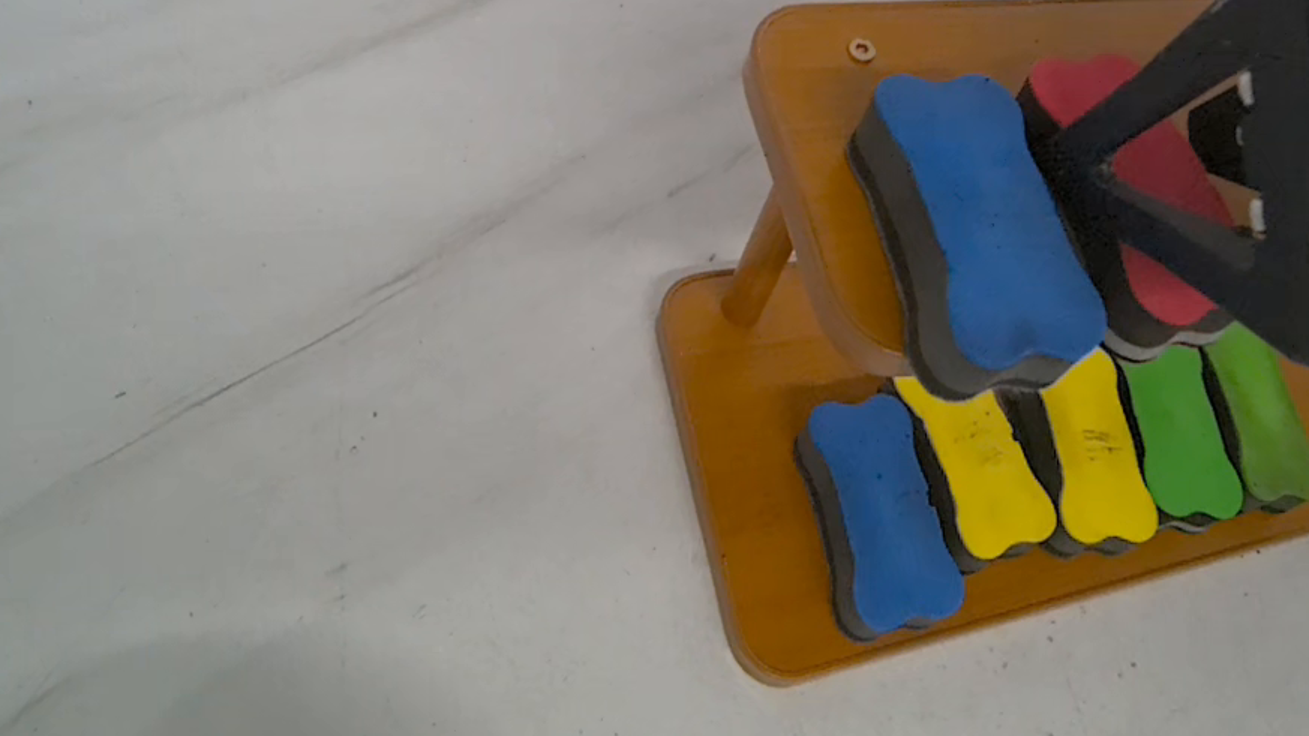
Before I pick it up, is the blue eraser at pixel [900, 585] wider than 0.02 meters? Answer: Yes
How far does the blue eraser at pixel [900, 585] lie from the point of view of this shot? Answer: Maybe 0.310 meters.
